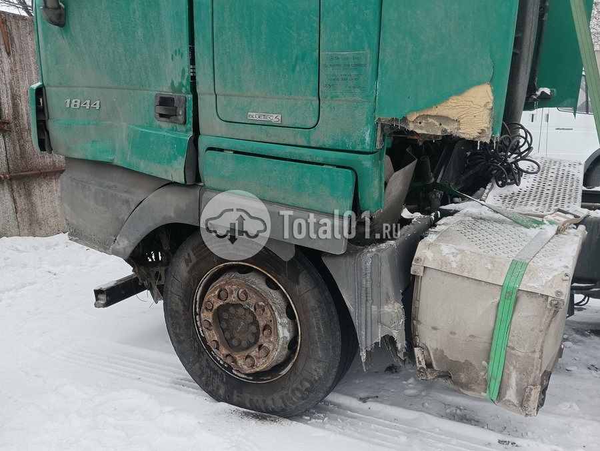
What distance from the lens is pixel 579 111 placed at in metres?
8.34

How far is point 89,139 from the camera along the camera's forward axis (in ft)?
10.0

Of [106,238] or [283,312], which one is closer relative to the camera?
[283,312]

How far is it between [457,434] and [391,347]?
24.3 inches

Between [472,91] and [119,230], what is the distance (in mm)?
2127

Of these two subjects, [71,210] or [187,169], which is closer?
[187,169]

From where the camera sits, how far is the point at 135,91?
9.06ft

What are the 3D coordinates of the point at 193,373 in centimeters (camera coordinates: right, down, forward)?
(-62, 87, 297)

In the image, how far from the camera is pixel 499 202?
3049 mm

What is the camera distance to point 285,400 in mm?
2693

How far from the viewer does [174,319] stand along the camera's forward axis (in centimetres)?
298

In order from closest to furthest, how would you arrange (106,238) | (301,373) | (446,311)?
(446,311)
(301,373)
(106,238)

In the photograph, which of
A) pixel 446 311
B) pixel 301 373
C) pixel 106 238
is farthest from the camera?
pixel 106 238

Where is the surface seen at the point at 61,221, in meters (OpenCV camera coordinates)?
(-3.06, -0.05, 6.50)

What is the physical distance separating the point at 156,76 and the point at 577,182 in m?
2.74

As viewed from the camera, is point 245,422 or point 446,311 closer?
point 446,311

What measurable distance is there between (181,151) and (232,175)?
1.00 ft

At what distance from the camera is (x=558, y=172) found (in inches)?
142

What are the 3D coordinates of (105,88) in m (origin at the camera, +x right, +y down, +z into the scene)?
(-1.12, -0.78, 2.90)

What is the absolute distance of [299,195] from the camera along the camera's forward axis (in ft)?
7.76

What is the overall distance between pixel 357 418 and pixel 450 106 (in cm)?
175

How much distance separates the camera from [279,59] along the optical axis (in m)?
2.30

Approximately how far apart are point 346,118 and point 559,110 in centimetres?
811
